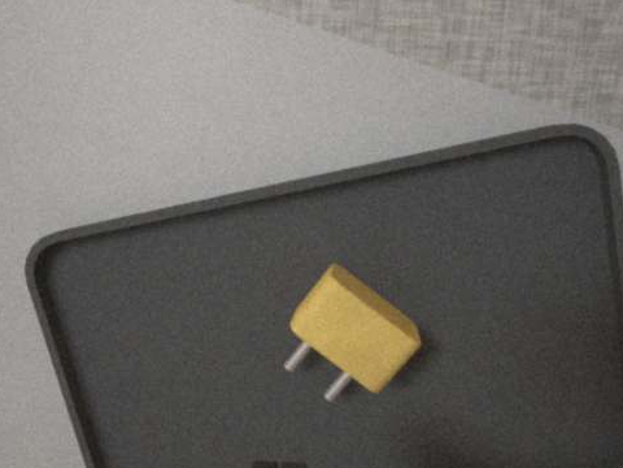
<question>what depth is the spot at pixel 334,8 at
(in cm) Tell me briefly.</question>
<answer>Close to 18.7 centimeters.</answer>
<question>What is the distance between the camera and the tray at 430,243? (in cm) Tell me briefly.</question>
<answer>It's 19.5 centimeters away.</answer>
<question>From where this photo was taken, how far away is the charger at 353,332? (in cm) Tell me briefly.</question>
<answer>I'd estimate 17.8 centimeters.</answer>
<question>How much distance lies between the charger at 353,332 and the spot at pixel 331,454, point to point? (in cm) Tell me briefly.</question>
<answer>Around 6.9 centimeters, point to point.</answer>
